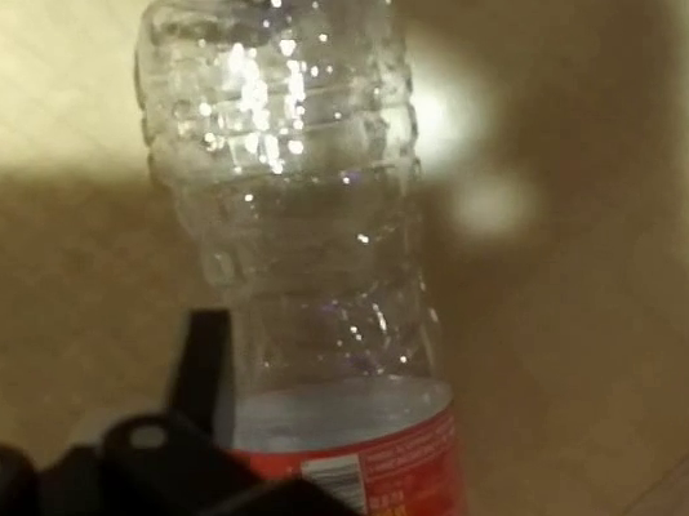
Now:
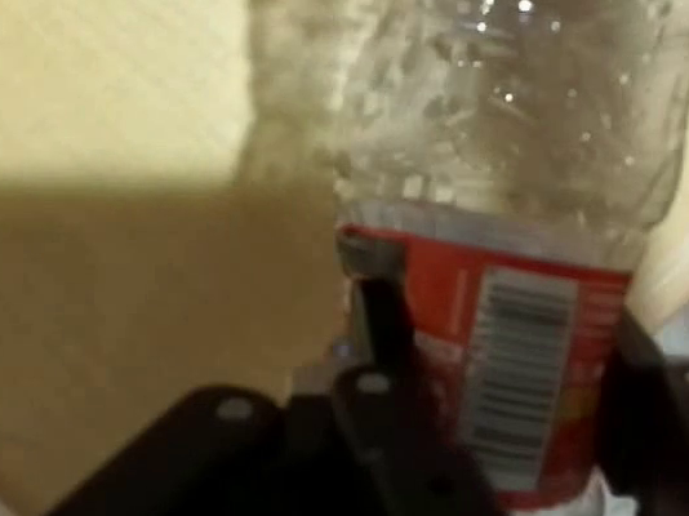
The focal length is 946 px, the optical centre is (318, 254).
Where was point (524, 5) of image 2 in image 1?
out of view
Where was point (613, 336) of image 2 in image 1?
on the gripper
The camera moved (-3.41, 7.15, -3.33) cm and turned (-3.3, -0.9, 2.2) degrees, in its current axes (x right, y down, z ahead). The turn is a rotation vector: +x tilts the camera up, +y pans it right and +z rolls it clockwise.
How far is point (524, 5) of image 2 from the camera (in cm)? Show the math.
Same point in image 1: out of view, so can't triangulate
Depth by eye ≈ 15.7 cm
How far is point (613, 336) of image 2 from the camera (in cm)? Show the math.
Same point in image 1: it moves with the camera, so can't triangulate
Depth by eye ≈ 14.5 cm
